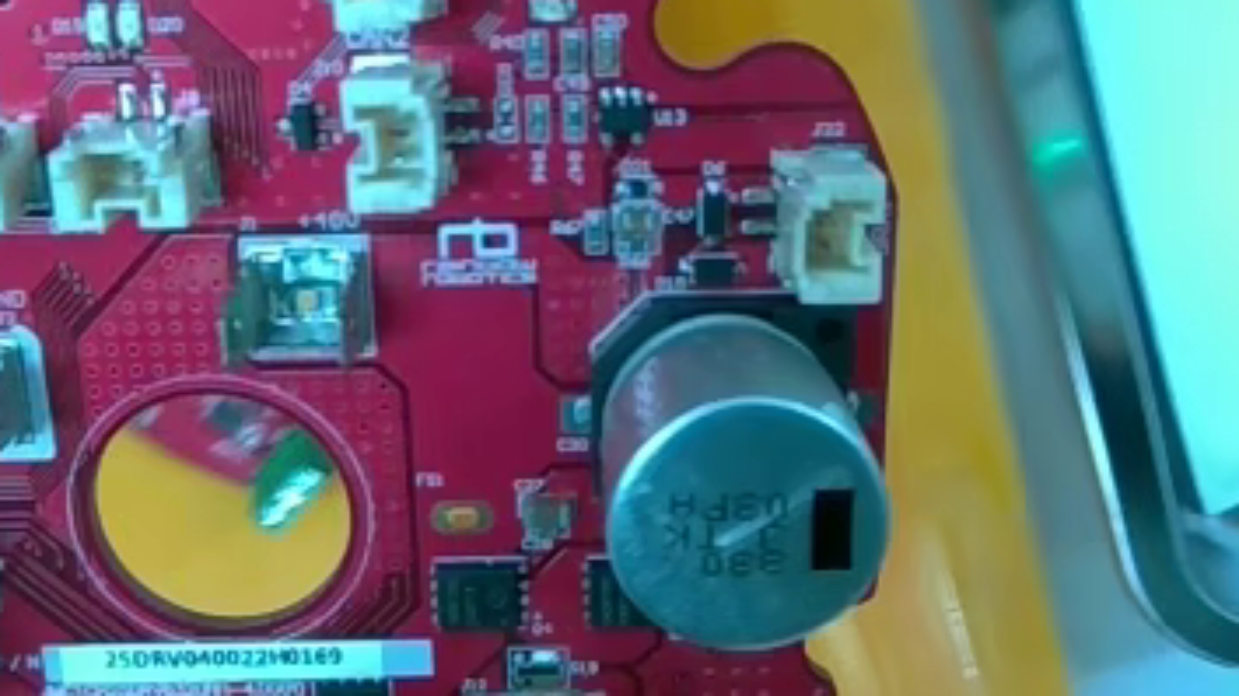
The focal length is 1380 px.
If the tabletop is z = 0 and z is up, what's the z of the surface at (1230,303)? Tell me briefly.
Its height is 0.0 cm.

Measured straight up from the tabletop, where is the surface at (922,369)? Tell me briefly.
Its height is 6.5 cm.

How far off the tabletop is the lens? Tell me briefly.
It's 23.6 cm up.

